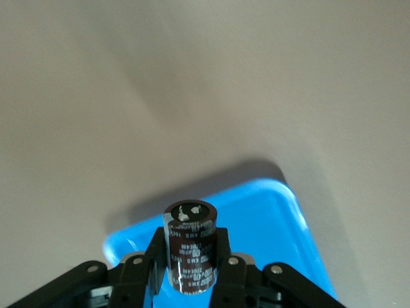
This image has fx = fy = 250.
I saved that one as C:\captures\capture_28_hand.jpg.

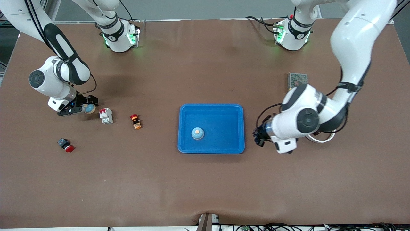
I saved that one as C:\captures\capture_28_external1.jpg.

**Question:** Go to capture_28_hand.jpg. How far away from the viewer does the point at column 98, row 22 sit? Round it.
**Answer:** approximately 26 centimeters

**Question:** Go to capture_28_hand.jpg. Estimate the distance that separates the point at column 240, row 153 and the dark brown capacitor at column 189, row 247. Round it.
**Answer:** approximately 19 centimeters

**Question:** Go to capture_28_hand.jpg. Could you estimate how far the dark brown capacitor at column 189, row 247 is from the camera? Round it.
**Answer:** approximately 13 centimeters

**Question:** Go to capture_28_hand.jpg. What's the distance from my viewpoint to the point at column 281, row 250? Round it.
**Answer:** approximately 34 centimeters

